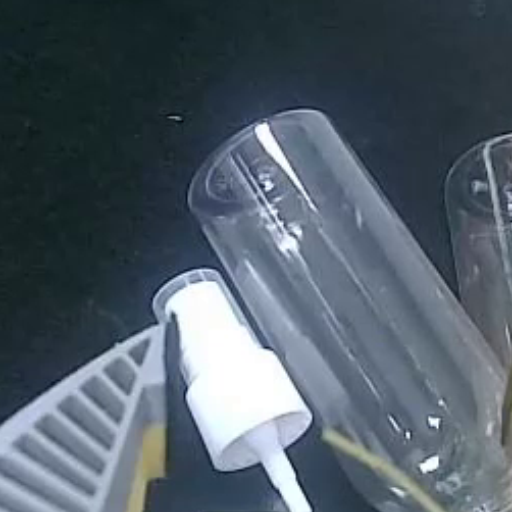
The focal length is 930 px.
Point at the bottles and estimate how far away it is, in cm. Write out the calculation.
Position in the image: (357, 306)
Opposite edges: (300, 389), (449, 290)
Size in the image = sqrt((449 - 300)**2 + (389 - 290)**2) = 179 px
Real size ~ 4.0 cm
Distance = focal length * real size / size in the image = 930 * 4.0 / 179 = 20.8 cm
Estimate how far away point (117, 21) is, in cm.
26.9
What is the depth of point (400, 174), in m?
0.279
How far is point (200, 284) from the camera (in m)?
0.208
